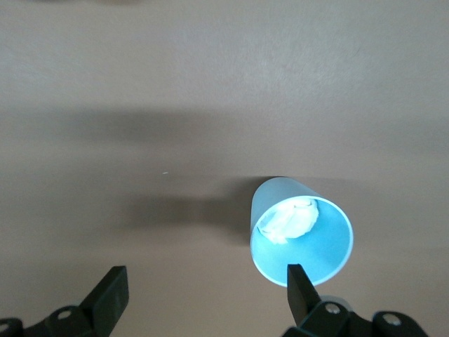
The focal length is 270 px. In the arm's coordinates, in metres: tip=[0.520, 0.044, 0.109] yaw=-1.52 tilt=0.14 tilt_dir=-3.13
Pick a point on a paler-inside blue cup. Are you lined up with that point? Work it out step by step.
Paler-inside blue cup: pixel (321, 249)
Spot straight below the gripper: (214, 200)
Error right in the image ≈ 0.089 m
Error up in the image ≈ -0.022 m
Image right, in the arm's axes = (cos(yaw), sin(yaw)) = (cos(-1.52), sin(-1.52)) = (0.051, -0.999)
Image up, in the arm's axes = (-sin(yaw), cos(yaw)) = (0.999, 0.051)
Move = error right × image right + error up × image up = 0.089 × (0.051, -0.999) + (-0.022) × (0.999, 0.051) = (-0.017, -0.090) m
Goal = tip + move = (0.520, 0.044) + (-0.017, -0.090) = (0.503, -0.046) m
Length of the move = √((-0.017)² + (-0.090)²) = 0.092 m
Lined up (within 0.02 m)? 0.092 ≥ 0.02, so no
